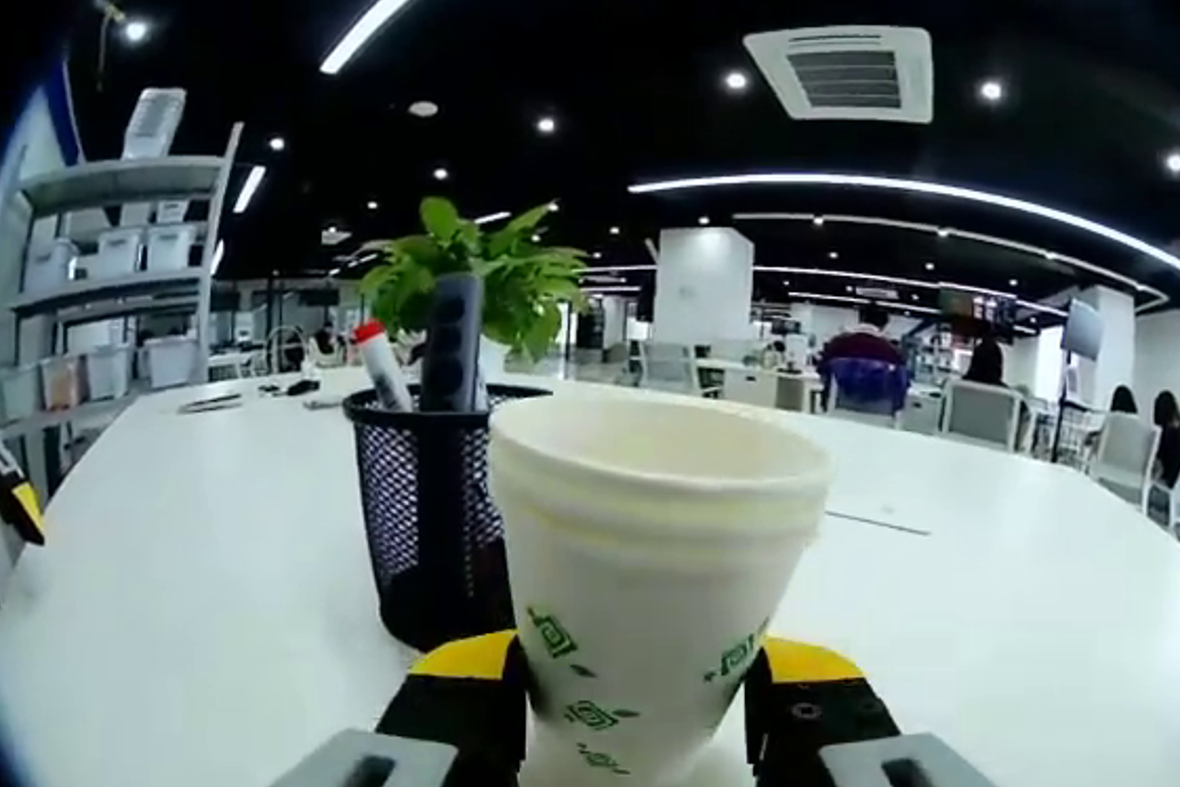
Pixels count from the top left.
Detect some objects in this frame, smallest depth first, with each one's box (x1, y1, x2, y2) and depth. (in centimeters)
black mesh pen holder: [343, 391, 513, 652], 14.4 cm
black remote control: [421, 274, 482, 412], 17.9 cm
green potted plant: [360, 198, 585, 366], 62.2 cm
white office chair: [940, 379, 1022, 452], 180.7 cm
blue office chair: [827, 358, 911, 427], 211.6 cm
white office chair: [639, 341, 721, 398], 332.7 cm

